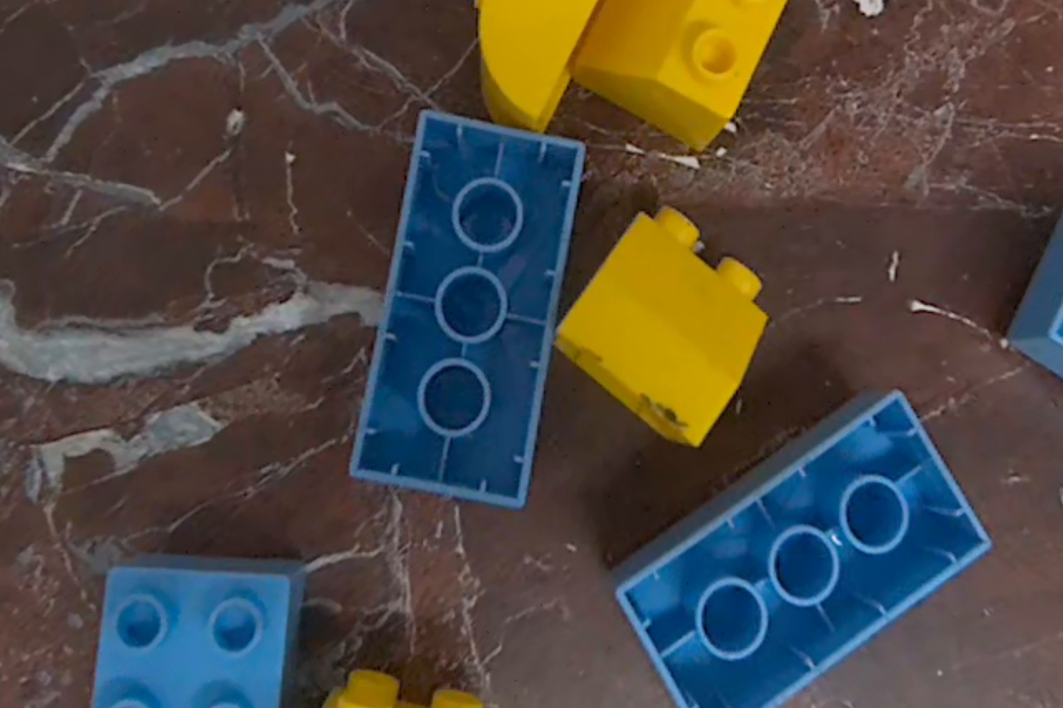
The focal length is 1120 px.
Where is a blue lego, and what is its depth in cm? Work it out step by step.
Location: (838, 533)
Edge pixels: (658, 667), (943, 464)
Apparent span = √((943 - 658)² + (667 - 464)²) = 350 px
True span ≈ 6.5 cm
Distance = focal length × true span / apparent span = 1120 × 6.5 / 350 = 20.8 cm
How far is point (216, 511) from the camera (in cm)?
21.7
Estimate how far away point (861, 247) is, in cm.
23.9
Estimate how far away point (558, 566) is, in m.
0.222
